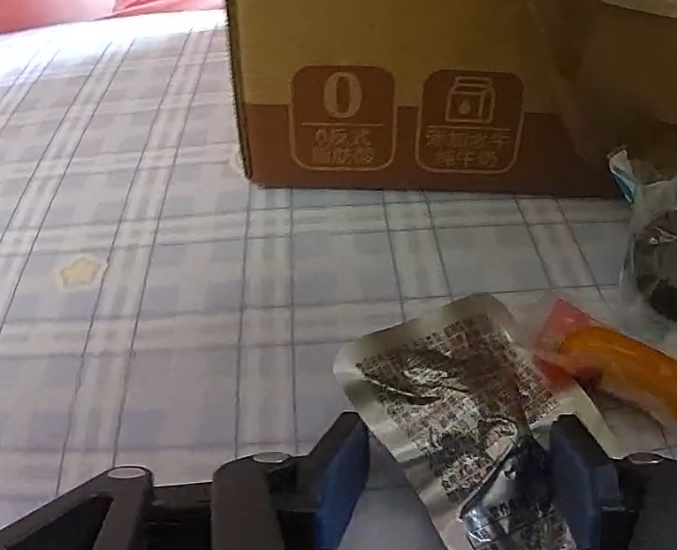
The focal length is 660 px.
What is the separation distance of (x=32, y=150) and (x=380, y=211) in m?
0.173

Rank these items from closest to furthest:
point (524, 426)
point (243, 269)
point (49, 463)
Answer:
point (524, 426) → point (49, 463) → point (243, 269)

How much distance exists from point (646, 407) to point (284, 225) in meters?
0.140

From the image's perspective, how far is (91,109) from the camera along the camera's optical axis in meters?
0.315

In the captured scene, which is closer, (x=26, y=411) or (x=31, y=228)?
(x=26, y=411)

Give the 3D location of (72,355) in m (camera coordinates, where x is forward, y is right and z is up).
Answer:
(0.198, -0.086, -0.025)

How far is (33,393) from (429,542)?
12.7 centimetres

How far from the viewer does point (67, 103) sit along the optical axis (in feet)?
1.050

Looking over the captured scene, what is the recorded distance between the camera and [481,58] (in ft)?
0.683

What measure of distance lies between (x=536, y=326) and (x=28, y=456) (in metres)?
0.161

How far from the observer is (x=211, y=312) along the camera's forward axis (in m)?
0.211

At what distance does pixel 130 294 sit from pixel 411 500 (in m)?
0.120

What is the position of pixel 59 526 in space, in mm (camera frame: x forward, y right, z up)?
(84, -41, -35)

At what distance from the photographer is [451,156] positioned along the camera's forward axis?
0.776 feet

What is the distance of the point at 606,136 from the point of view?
223mm

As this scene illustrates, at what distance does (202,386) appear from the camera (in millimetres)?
190

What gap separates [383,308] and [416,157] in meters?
0.061

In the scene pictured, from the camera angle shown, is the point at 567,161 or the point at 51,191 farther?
the point at 51,191

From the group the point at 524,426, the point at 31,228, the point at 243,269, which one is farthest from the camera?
the point at 31,228

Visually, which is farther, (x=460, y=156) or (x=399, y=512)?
(x=460, y=156)

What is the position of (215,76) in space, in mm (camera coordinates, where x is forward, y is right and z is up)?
(335, -68, 104)

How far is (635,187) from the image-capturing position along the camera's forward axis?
0.714 feet

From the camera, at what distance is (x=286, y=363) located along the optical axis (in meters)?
0.195
